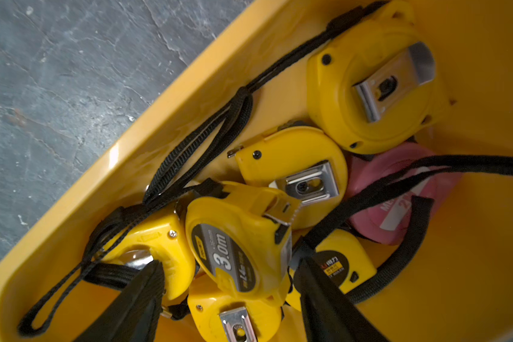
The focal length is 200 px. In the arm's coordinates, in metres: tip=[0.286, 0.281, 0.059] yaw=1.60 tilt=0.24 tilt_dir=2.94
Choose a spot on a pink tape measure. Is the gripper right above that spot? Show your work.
Pink tape measure: at (381, 223)
Going straight down, the gripper lands at: (230, 270)
Offset right in the picture ≈ 0.089 m
Offset up in the picture ≈ 0.011 m
Picture right, in the arm's axes = (cos(yaw), sin(yaw)) = (cos(1.60), sin(1.60)) = (-0.029, 1.000)
Picture up, in the arm's axes = (-sin(yaw), cos(yaw)) = (-1.000, -0.029)
Move = offset right × picture right + offset up × picture up = 0.089 × (-0.029, 1.000) + 0.011 × (-1.000, -0.029) = (-0.014, 0.089) m
New position = tip + move = (0.286, 0.281) + (-0.014, 0.089) = (0.272, 0.370) m
Distance to move = √((-0.014)² + 0.089²) = 0.090 m
Lined up (within 0.02 m)? 0.090 ≥ 0.02, so no
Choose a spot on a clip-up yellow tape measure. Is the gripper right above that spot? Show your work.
Clip-up yellow tape measure: at (238, 223)
Going straight down, the gripper lands at: (230, 270)
Offset right in the picture ≈ 0.003 m
Offset up in the picture ≈ 0.026 m
Picture right, in the arm's axes = (cos(yaw), sin(yaw)) = (cos(1.60), sin(1.60)) = (-0.029, 1.000)
Picture up, in the arm's axes = (-sin(yaw), cos(yaw)) = (-1.000, -0.029)
Move = offset right × picture right + offset up × picture up = 0.003 × (-0.029, 1.000) + 0.026 × (-1.000, -0.029) = (-0.026, 0.002) m
New position = tip + move = (0.286, 0.281) + (-0.026, 0.002) = (0.260, 0.283) m
Distance to move = √((-0.026)² + 0.002²) = 0.026 m
Lined up (within 0.02 m)? 0.026 ≥ 0.02, so no
